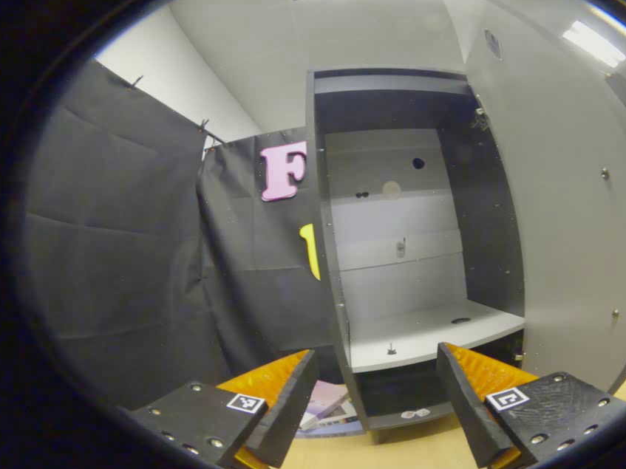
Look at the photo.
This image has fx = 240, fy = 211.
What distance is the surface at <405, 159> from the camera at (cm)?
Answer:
about 65.8cm
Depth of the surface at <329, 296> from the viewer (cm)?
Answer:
about 35.5cm
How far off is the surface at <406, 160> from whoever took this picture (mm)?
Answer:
about 657mm
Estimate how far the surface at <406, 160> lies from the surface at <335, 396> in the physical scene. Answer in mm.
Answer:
about 871mm
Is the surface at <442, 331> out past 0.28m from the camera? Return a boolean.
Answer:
true
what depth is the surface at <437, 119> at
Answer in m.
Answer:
about 0.553m
